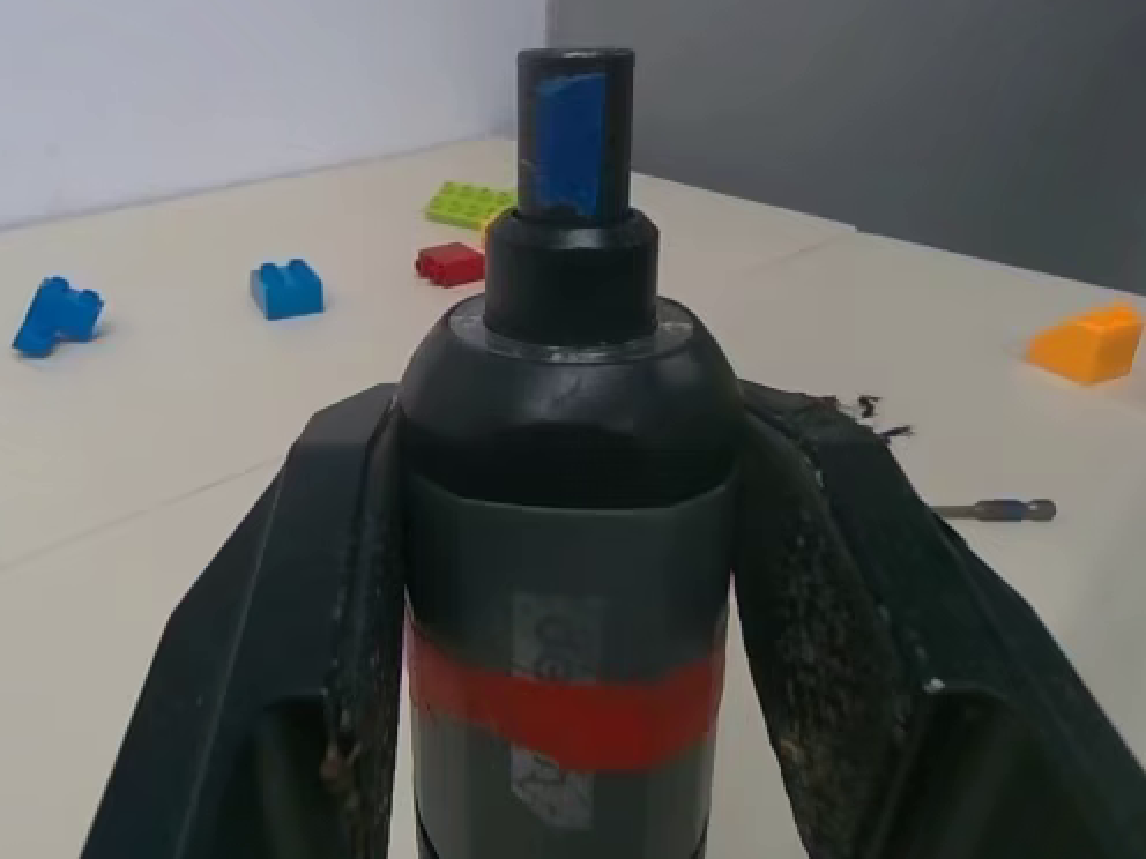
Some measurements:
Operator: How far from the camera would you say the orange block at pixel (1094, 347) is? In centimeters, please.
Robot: 41.3 centimeters.
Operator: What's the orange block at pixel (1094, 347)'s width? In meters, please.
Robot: 0.032 meters.
